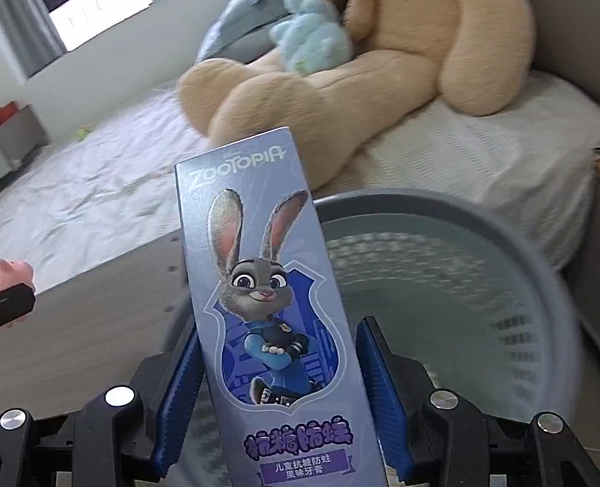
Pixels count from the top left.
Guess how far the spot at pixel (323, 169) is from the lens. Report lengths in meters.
0.486 m.
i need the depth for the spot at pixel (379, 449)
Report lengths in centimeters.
8.6 cm.
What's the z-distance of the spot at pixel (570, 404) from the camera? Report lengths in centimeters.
12.7 cm.
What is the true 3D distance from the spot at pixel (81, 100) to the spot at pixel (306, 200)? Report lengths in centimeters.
193.3 cm.
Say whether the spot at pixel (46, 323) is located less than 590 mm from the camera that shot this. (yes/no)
Yes.
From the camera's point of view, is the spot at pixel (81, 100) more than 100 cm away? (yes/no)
Yes.
